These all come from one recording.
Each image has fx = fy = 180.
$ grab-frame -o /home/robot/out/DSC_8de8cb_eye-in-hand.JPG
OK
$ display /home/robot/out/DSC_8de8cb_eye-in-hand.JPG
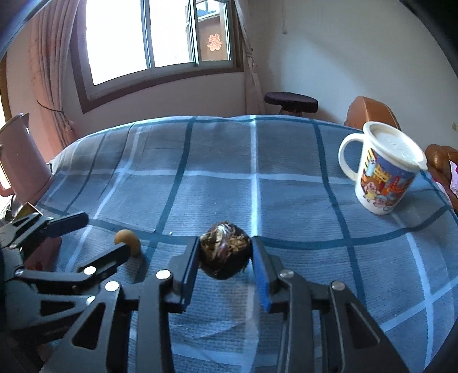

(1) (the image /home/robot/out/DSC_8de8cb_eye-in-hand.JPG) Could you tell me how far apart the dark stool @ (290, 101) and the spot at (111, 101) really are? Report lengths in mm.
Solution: Approximately 1618 mm
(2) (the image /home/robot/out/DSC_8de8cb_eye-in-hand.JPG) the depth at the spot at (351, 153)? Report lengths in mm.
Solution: Approximately 203 mm
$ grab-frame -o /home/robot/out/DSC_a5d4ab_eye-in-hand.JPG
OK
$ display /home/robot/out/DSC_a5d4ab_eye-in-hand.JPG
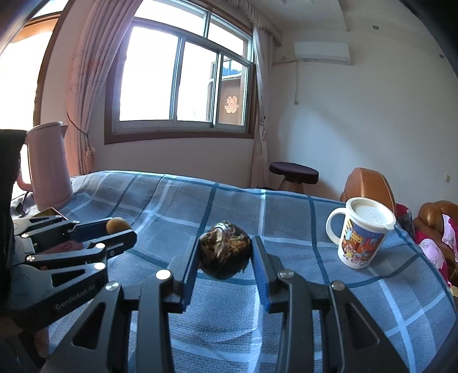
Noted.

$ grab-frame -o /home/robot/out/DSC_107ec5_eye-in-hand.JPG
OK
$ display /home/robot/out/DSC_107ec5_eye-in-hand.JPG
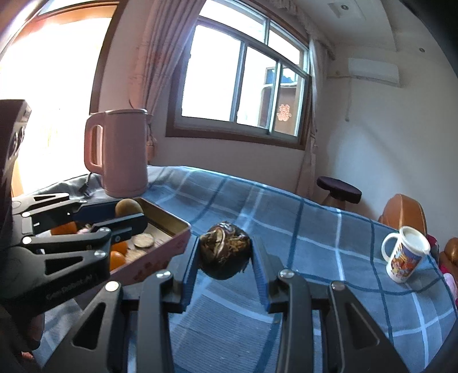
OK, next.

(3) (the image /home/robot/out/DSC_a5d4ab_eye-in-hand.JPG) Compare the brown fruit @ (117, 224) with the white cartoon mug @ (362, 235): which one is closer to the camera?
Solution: The brown fruit
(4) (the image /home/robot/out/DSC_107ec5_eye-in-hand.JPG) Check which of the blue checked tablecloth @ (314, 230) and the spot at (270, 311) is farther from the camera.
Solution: The blue checked tablecloth @ (314, 230)
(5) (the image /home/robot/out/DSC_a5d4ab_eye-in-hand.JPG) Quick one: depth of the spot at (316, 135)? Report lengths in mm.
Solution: Approximately 2018 mm
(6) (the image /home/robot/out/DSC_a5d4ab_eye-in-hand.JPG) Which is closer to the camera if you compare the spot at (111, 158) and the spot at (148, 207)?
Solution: The spot at (148, 207)
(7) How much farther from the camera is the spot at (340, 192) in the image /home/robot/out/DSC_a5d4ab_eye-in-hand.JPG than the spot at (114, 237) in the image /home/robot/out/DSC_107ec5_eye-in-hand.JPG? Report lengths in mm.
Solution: 1885 mm
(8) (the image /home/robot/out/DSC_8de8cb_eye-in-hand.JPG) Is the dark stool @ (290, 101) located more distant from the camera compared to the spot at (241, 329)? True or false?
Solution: True
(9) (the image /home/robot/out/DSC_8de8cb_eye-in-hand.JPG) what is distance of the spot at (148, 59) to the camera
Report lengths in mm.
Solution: Approximately 986 mm
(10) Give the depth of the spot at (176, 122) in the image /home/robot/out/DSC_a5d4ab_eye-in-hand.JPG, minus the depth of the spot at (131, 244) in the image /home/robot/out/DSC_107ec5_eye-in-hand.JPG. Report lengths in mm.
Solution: 1200 mm
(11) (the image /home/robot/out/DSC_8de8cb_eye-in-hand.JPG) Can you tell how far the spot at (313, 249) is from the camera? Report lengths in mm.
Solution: Approximately 147 mm
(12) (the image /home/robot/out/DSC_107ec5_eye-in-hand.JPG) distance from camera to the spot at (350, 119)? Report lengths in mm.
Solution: Approximately 1789 mm
